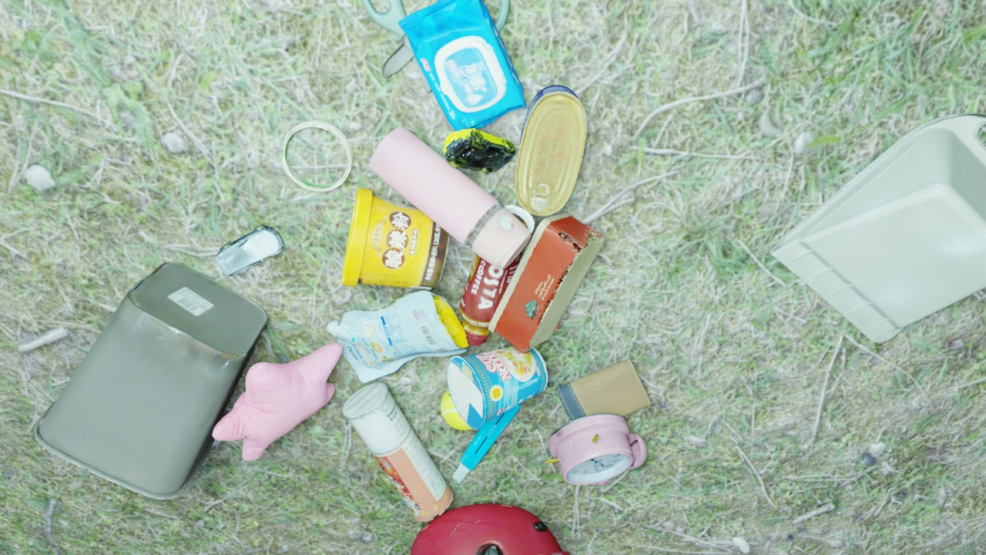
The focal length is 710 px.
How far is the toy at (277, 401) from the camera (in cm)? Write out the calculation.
Endpoints: (217, 440), (338, 343)
True size ≈ 20.3 cm
Size in the image = √((338 − 217)² + (440 − 343)²) = 155 px
Depth = focal length × true size ÷ size in the image = 710 × 20.3 ÷ 155 = 93.0 cm
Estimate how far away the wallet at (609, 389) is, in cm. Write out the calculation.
Endpoints: (566, 411), (641, 381)
True size ≈ 11.5 cm
Size in the image = √((641 − 566)² + (411 − 381)²) = 81 px
Depth = focal length × true size ÷ size in the image = 710 × 11.5 ÷ 81 = 100.8 cm
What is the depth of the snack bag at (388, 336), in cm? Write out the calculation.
Endpoints: (343, 352), (457, 316)
True size ≈ 15.9 cm
Size in the image = √((457 − 343)² + (352 − 316)²) = 120 px
Depth = focal length × true size ÷ size in the image = 710 × 15.9 ÷ 120 = 94.1 cm
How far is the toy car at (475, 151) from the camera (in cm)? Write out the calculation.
Endpoints: (443, 143), (513, 156)
True size ≈ 8.2 cm
Size in the image = √((513 − 443)² + (156 − 143)²) = 71 px
Depth = focal length × true size ÷ size in the image = 710 × 8.2 ÷ 71 = 82.0 cm
